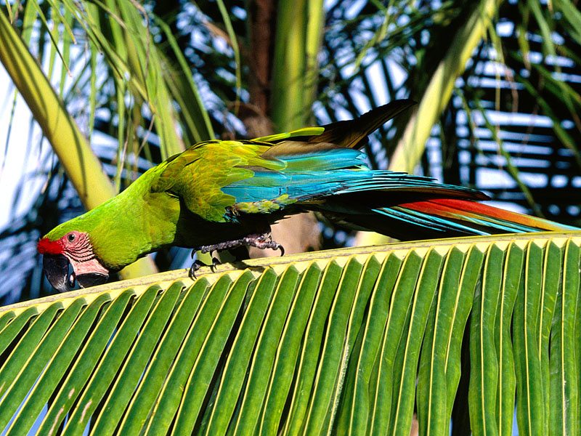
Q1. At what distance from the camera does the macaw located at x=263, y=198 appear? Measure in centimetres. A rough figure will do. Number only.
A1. 136

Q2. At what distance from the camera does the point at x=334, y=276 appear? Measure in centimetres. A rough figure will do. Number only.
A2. 112

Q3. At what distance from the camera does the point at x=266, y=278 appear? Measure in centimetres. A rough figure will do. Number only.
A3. 113

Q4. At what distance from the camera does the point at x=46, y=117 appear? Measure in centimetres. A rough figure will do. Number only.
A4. 129

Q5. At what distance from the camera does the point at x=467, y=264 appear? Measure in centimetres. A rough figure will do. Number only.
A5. 110

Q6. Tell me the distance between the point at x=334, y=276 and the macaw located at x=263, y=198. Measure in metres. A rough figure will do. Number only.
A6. 0.27

